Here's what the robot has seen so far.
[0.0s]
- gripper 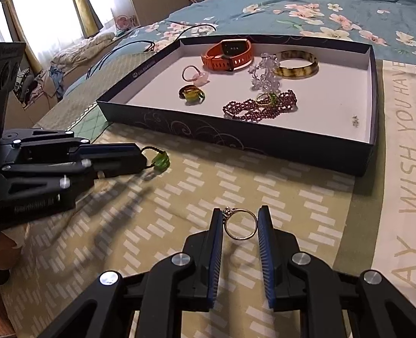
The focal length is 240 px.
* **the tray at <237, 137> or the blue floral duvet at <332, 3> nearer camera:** the tray
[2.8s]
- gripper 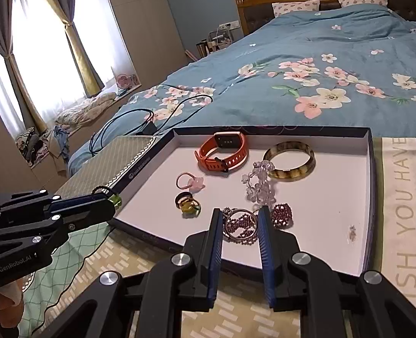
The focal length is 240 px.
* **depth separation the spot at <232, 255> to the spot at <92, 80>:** 2038 mm
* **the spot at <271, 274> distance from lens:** 75 mm
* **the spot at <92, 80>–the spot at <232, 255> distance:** 2634 mm
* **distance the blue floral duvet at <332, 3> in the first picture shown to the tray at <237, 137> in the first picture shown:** 876 mm
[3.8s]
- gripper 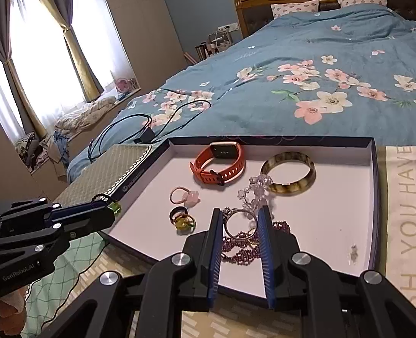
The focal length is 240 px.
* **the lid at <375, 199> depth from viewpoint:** 159 mm
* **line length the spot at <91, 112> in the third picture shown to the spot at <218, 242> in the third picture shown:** 2313 mm
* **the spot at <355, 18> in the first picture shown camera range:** 563 mm
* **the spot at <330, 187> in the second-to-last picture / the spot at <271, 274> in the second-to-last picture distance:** 177 mm
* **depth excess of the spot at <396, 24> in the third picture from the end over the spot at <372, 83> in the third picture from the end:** 364 mm
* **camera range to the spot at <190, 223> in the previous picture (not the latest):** 250 mm
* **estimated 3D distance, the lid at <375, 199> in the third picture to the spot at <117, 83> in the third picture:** 2771 mm
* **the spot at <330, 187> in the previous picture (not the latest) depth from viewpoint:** 217 mm
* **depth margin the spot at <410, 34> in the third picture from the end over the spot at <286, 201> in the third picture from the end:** 324 mm
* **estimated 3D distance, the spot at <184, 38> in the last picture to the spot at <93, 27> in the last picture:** 1175 mm
